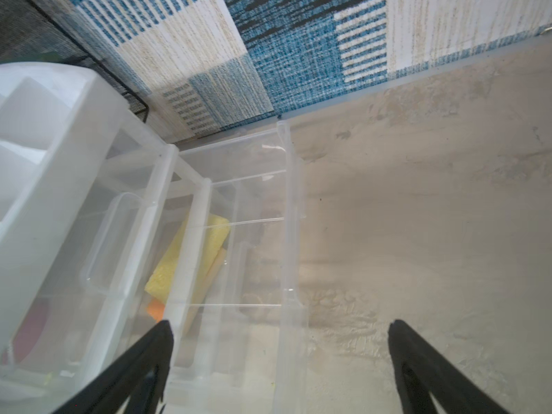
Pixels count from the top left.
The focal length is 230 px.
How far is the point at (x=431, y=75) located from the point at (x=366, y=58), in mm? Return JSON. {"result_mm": 101}
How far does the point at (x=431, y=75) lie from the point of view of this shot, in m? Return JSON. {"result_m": 0.348}
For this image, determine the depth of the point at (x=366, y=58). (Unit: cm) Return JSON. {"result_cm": 37.7}
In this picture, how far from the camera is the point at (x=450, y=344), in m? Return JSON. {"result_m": 0.208}
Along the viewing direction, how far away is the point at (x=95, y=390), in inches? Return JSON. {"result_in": 2.5}
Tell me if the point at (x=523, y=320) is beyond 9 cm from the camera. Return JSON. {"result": true}
